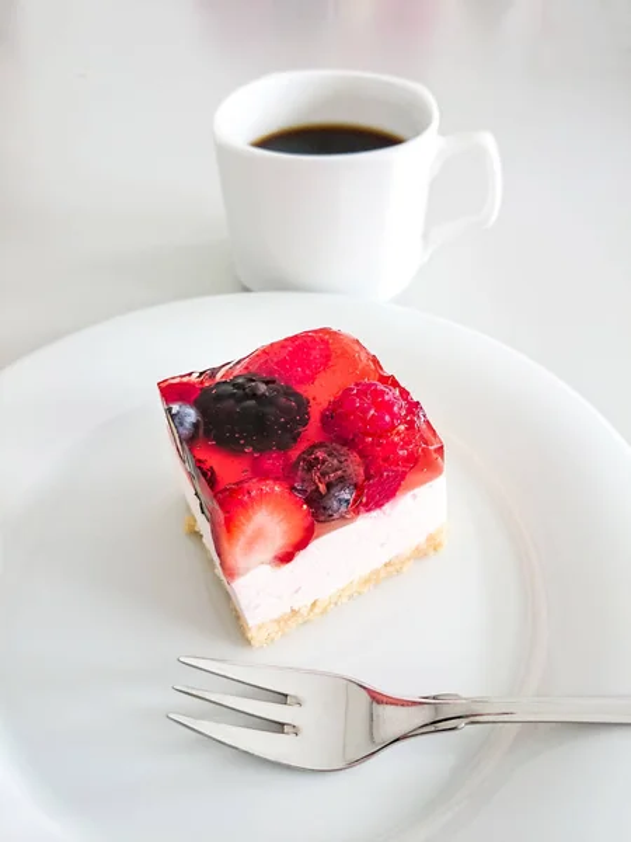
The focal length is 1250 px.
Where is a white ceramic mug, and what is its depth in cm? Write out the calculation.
Location: (338, 191)
Endpoints: (220, 180), (501, 188)
Apparent span = √((501 - 220)² + (188 - 180)²) = 281 px
Physical span ≈ 8.2 cm
Depth = focal length · physical span / apparent span = 1250 · 8.2 / 281 = 36.5 cm
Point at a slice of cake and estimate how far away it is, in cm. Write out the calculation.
Location: (304, 475)
Endpoints: (271, 345), (338, 601)
Apparent span = √((338 - 271)² + (601 - 345)²) = 265 px
Physical span ≈ 6.3 cm
Depth = focal length · physical span / apparent span = 1250 · 6.3 / 265 = 29.7 cm
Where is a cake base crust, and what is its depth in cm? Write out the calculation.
Location: (334, 599)
Endpoints: (239, 622), (443, 543)
Apparent span = √((443 - 239)² + (622 - 543)²) = 219 px
Physical span ≈ 5.5 cm
Depth = focal length · physical span / apparent span = 1250 · 5.5 / 219 = 31.4 cm
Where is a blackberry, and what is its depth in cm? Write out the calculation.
Location: (253, 414)
Endpoints: (197, 409), (307, 418)
Apparent span = √((307 - 197)² + (418 - 409)²) = 110 px
Physical span ≈ 2.7 cm
Depth = focal length · physical span / apparent span = 1250 · 2.7 / 110 = 30.7 cm
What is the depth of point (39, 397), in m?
0.342
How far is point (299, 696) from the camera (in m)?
0.285
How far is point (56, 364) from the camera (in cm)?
35.0
